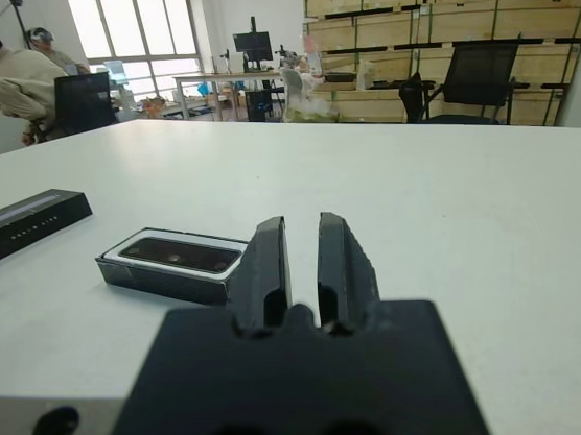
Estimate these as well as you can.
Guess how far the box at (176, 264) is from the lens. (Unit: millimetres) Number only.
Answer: 206
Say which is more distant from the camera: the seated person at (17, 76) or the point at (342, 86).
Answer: point at (342, 86)
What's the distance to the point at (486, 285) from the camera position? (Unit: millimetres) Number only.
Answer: 187
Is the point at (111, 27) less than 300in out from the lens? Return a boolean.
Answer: True
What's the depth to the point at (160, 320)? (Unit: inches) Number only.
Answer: 7.4
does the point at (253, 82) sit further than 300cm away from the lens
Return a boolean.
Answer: True
